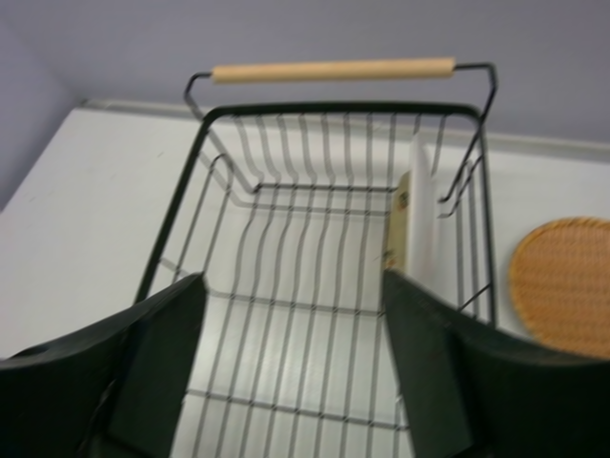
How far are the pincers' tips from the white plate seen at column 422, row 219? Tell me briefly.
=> Around 18.1 centimetres to the white plate seen at column 422, row 219.
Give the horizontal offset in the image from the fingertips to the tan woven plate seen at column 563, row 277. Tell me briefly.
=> Approximately 29.4 centimetres right.
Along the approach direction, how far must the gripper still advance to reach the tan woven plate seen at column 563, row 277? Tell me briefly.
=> That'd be 14.7 centimetres.
